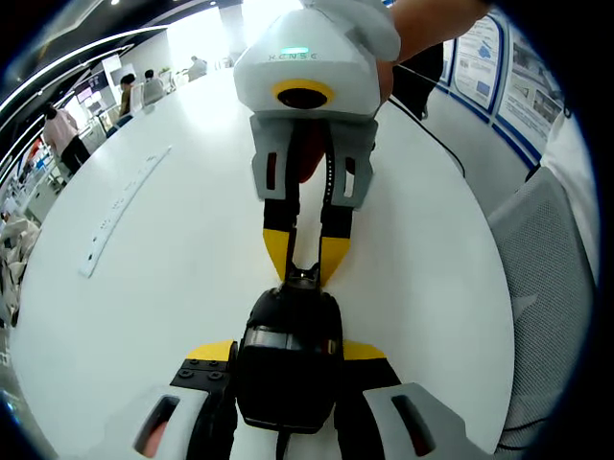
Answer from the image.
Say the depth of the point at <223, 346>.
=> It's about 9.3 centimetres away.
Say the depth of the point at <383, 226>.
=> It's about 20.6 centimetres away.
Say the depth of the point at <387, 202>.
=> It's about 22.5 centimetres away.
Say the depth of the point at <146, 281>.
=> It's about 17.7 centimetres away.
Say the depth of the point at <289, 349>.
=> It's about 6.9 centimetres away.
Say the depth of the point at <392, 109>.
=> It's about 42.6 centimetres away.
